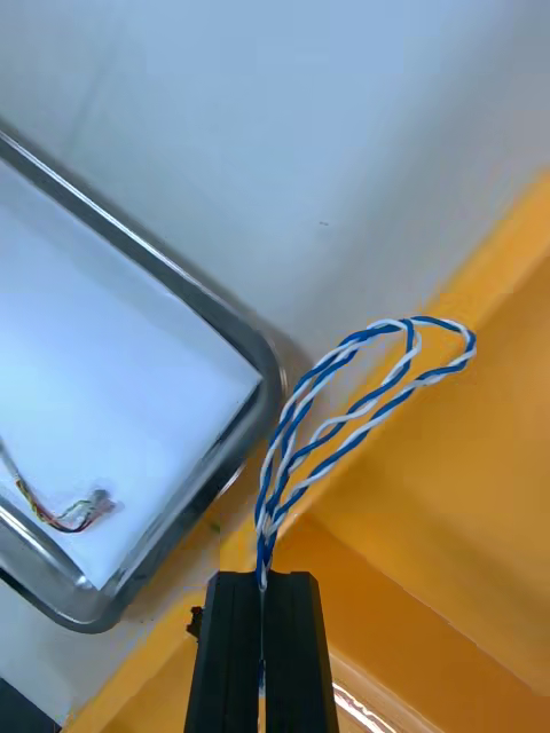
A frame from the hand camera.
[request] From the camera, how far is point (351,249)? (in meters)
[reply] Around 0.222m.
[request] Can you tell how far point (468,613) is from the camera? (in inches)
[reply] Its depth is about 10.1in.
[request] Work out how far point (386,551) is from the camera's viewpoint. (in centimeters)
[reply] Close to 25.9cm.
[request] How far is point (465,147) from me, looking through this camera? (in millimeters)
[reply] It's roughly 198mm from the lens.
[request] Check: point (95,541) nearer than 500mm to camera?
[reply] yes
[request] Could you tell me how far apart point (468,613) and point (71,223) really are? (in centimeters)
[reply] I'd say 31.7cm.
